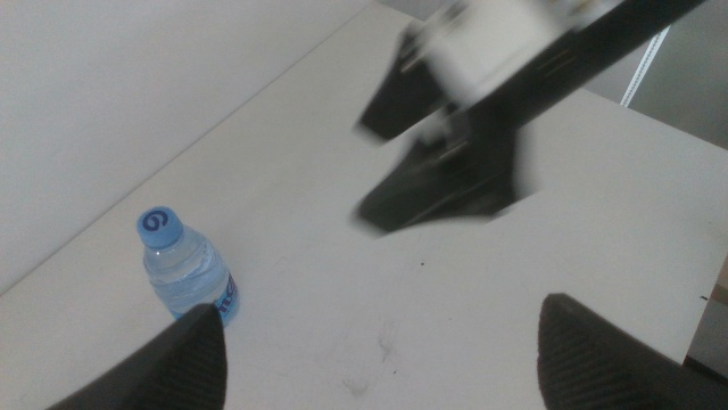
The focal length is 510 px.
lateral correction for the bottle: Left: 154 mm.
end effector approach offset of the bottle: 291 mm.
